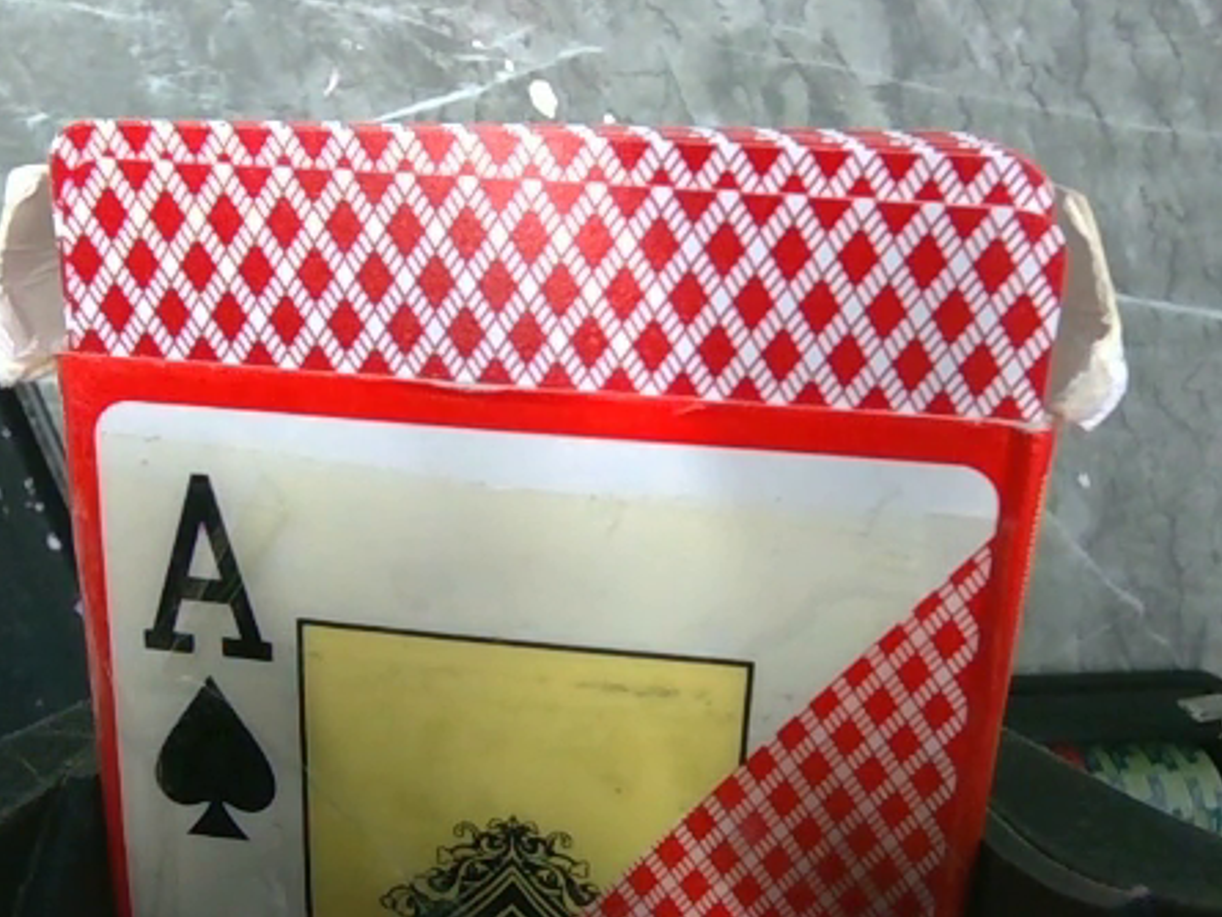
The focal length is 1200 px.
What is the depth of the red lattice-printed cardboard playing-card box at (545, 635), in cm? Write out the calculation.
Actual size ≈ 6.3 cm
Opposite edges: (91, 635), (1014, 635)
Size in the image = 1014 - 91 = 923 px
Distance = focal length · actual size / size in the image = 1200 · 6.3 / 923 = 8.2 cm
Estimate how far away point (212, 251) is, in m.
0.075
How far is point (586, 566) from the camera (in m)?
0.077
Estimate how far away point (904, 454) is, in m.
0.073
